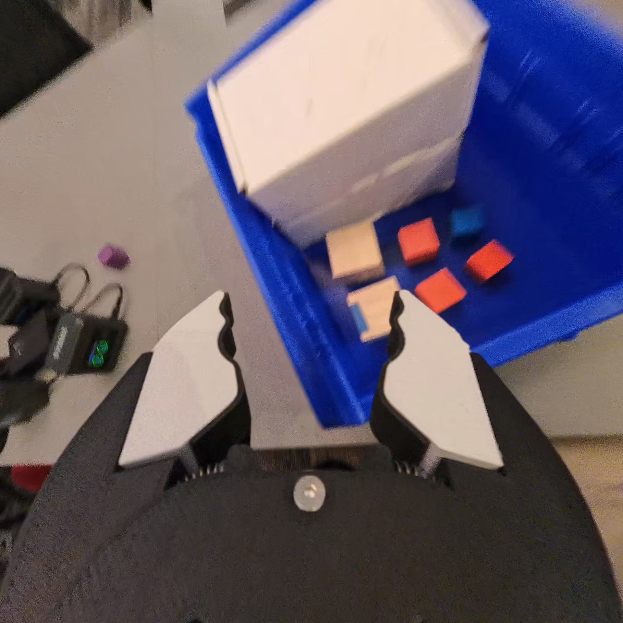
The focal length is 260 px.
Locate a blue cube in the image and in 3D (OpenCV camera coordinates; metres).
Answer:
(467, 221), at (0.124, -0.072, 0.209)

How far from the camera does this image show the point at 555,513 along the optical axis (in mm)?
50

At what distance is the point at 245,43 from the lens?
35.9 centimetres

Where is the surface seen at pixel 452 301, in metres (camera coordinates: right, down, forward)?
(0.108, -0.008, 0.201)

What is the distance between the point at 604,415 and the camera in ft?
0.579

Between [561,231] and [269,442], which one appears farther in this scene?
[269,442]

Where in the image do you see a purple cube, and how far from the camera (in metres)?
(113, 256), 0.368 metres

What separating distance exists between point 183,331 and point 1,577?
2.477 m

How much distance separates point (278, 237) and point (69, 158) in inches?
21.10

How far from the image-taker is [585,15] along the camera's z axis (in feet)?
0.424

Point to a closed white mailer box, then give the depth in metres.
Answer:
[344,111], 0.160 metres

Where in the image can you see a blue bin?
(539,135)

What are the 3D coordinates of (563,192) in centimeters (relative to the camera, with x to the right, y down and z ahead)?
(17.9, -8.4, 18.6)

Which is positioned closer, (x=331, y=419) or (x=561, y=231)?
(x=331, y=419)

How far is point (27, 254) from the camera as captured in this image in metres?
0.486

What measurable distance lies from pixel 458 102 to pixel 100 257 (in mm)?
449

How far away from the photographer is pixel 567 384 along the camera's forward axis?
18.6cm

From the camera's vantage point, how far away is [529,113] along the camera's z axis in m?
0.178

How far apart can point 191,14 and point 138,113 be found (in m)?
0.175

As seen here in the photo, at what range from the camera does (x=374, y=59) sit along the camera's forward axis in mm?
157

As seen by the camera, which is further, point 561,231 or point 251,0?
point 251,0
